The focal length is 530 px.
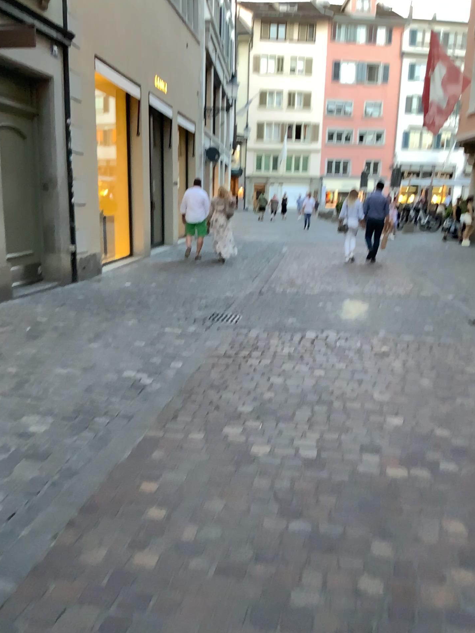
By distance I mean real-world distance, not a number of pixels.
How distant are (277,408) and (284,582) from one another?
1563 mm

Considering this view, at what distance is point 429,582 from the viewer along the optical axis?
72.3 inches

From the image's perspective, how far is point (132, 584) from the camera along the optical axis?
1836 millimetres

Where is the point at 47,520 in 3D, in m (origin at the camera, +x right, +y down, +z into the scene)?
(-0.77, 0.83, 2.16)

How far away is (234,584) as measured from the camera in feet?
6.08

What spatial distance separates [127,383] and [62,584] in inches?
83.1

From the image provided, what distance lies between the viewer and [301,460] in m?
2.70

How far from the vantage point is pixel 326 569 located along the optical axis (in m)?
1.86

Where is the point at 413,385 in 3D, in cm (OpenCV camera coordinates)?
(122, 48, 367)

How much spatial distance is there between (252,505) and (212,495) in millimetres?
193

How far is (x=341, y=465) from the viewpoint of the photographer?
8.79 feet

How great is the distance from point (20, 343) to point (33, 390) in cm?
124

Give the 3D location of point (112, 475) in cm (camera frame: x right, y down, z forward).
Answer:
(-60, 76, 254)

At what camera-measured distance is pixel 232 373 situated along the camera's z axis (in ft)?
13.4

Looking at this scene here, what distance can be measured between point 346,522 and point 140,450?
1150 mm

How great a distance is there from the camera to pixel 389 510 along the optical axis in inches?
89.9

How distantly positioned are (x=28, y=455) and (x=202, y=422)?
97cm

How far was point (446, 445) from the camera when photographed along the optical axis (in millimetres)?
2798
